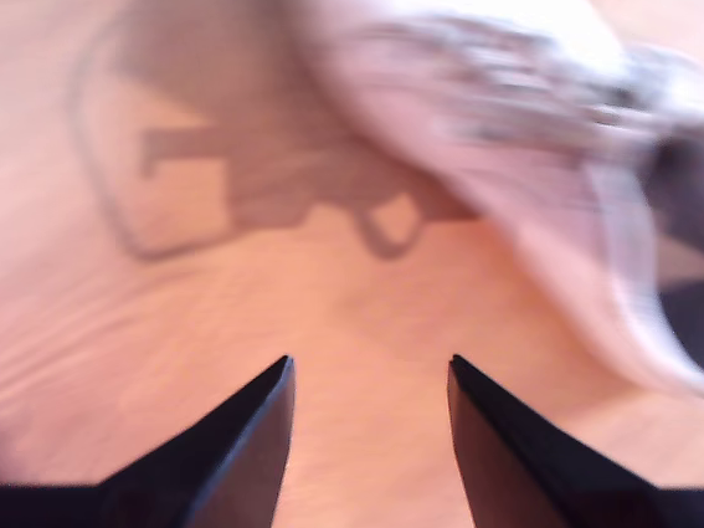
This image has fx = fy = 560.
<question>is pixel column 509, row 337 further away than 17 centimetres from cam
Return JSON.</question>
<answer>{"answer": true}</answer>
<question>Pixel column 184, row 93 closer than 48 centimetres to the lens? Return JSON.</question>
<answer>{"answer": true}</answer>
<question>Quick one: pixel column 509, row 112 nearer the lens than pixel column 664, row 278? Return JSON.</question>
<answer>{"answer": true}</answer>
<question>please estimate depth for pixel column 293, row 503
Answer in cm. Return JSON.</question>
<answer>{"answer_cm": 26.8}</answer>
<question>I'm checking: pixel column 428, row 291 further than 16 centimetres from the camera? Return JSON.</question>
<answer>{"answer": true}</answer>
<question>How far would I have to move to get from pixel column 446, row 367 to pixel column 293, row 503 in a straight line? Answer in cm. Return JSON.</question>
<answer>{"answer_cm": 9.6}</answer>
